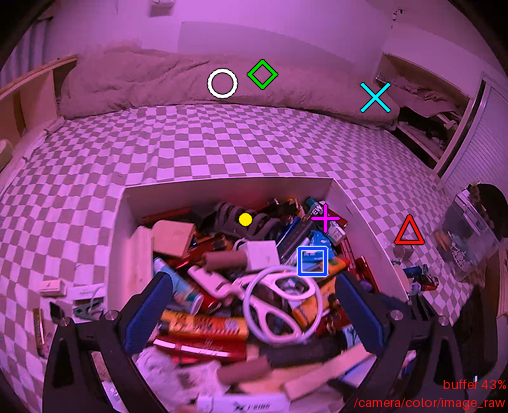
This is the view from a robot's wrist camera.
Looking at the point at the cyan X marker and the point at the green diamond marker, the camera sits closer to the point at the green diamond marker.
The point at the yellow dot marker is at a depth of 24cm.
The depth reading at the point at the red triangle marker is 42cm.
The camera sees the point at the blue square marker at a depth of 23cm.
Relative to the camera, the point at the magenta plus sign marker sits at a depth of 26cm.
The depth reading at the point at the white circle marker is 69cm.
